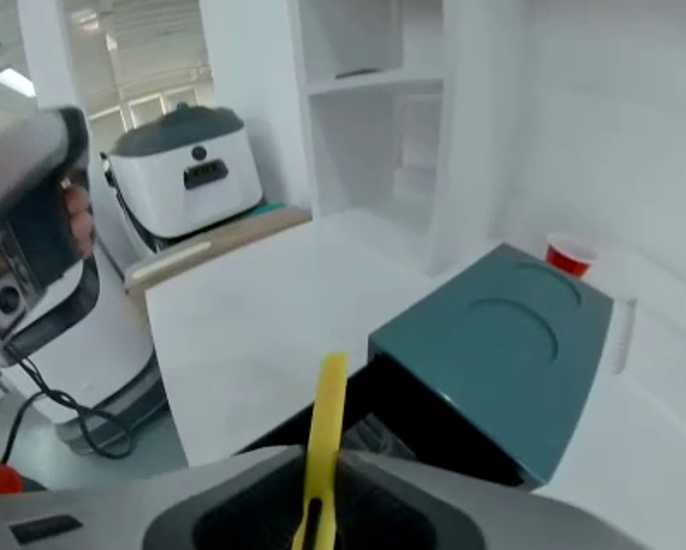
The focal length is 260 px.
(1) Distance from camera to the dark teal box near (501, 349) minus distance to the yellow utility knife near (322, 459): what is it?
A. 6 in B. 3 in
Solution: B
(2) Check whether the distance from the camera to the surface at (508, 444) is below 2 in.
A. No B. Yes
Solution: A
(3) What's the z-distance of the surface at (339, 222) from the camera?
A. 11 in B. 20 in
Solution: B
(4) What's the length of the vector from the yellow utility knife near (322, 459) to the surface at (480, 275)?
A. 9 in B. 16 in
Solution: A
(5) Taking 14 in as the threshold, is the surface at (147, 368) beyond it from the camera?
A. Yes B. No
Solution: A
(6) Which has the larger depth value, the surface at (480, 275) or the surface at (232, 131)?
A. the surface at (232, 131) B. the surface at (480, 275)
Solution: A
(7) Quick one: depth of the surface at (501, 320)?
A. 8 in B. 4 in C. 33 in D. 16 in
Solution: A
